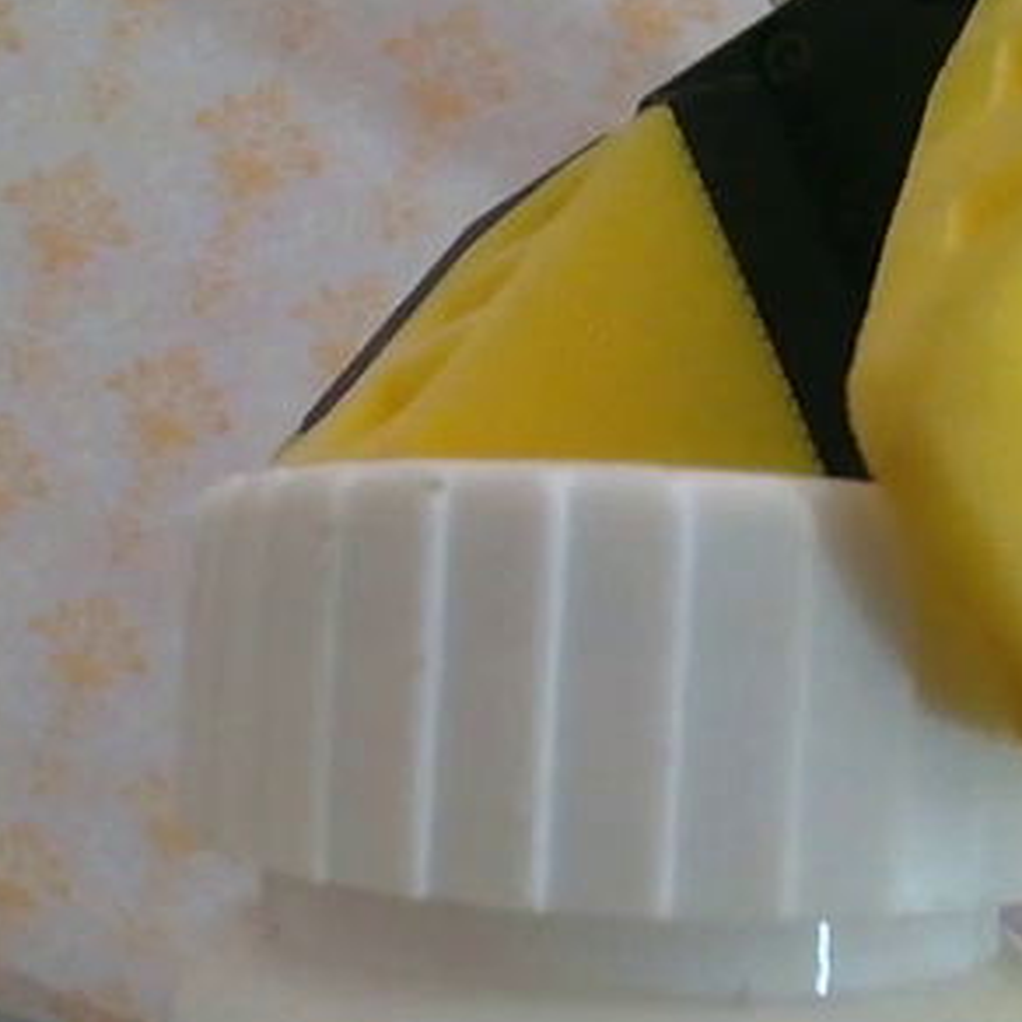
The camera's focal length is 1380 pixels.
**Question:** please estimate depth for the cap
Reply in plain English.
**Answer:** Roughly 4.6cm.

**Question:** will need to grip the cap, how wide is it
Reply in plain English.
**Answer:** My estimate is 1.5cm.

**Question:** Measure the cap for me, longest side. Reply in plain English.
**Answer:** It comes to about 2.9cm.

